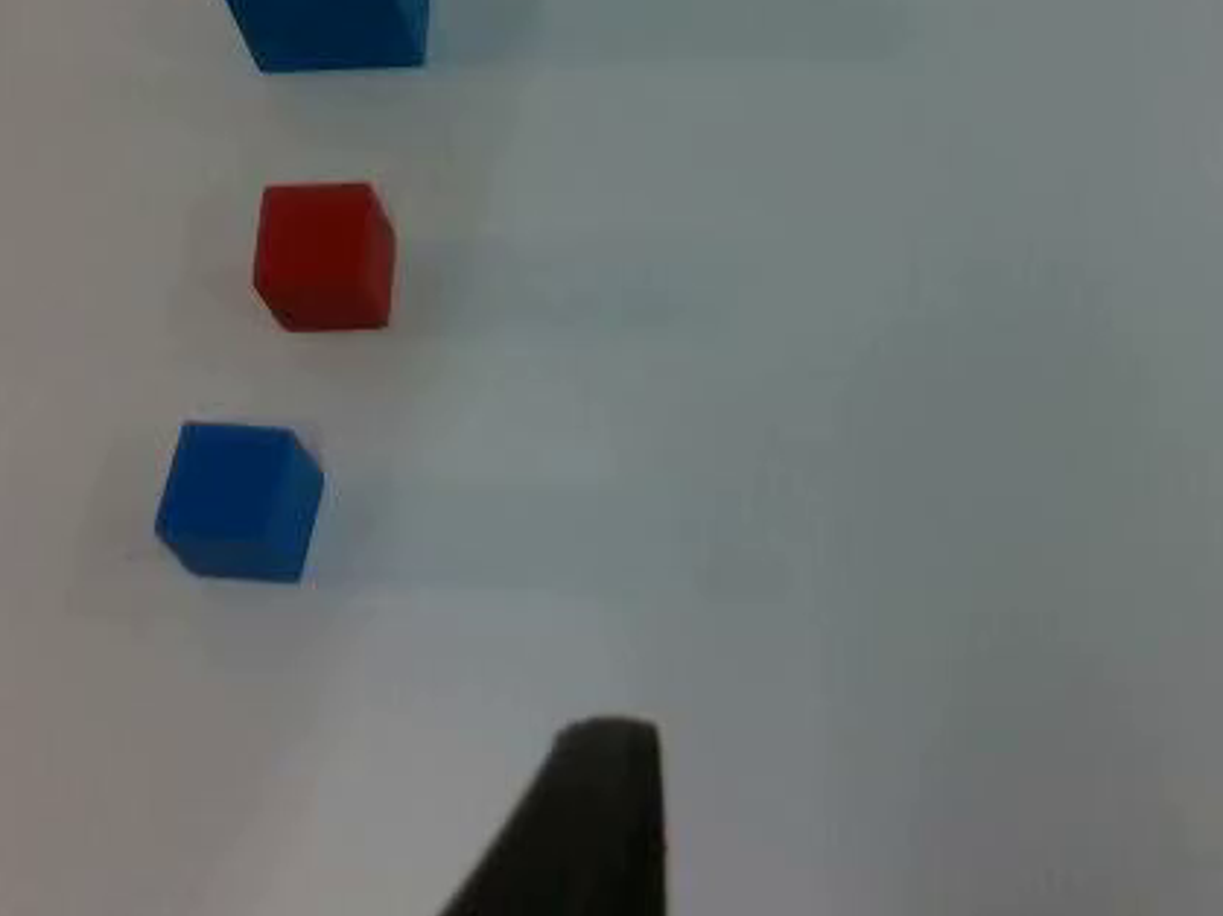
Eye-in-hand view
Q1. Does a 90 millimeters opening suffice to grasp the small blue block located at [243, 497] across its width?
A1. yes

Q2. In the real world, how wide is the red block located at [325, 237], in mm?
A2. About 36 millimeters.

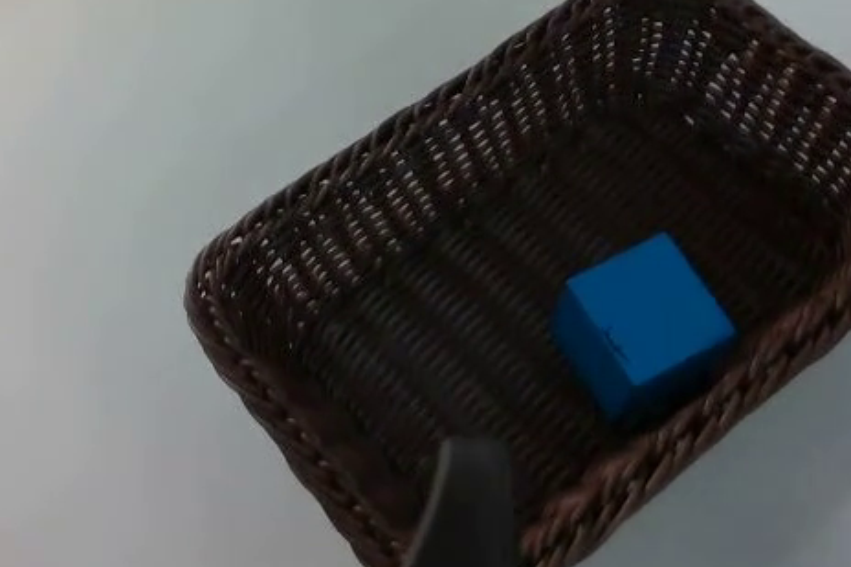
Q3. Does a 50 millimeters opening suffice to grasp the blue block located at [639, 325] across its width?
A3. no

